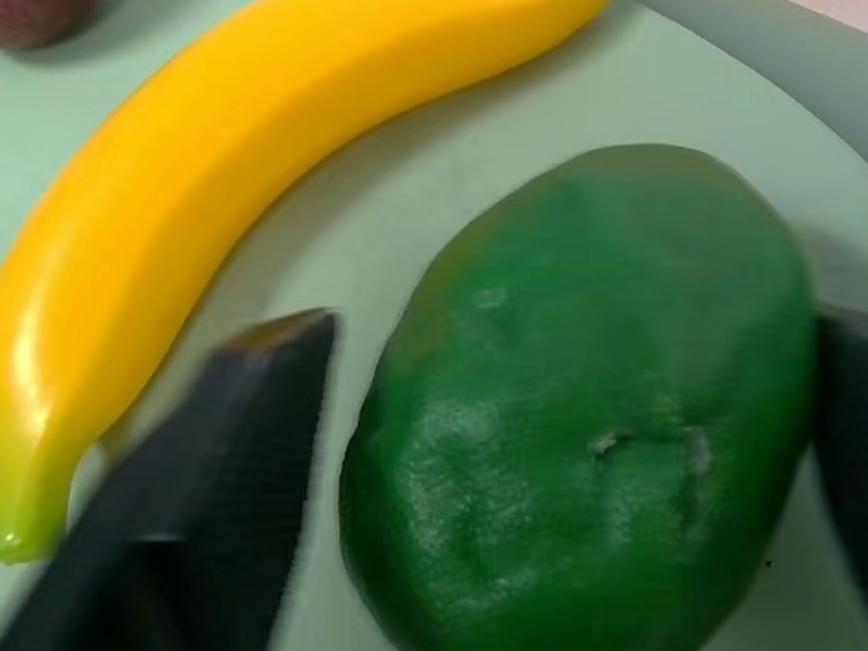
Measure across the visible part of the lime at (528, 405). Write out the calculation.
Actual span ≈ 4.9 cm
Edge pixels: (381, 354), (786, 497)
Apparent span = √((786 − 381)² + (497 − 354)²) = 430 px
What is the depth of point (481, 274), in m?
0.086
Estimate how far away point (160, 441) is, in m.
0.065
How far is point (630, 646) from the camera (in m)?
0.071
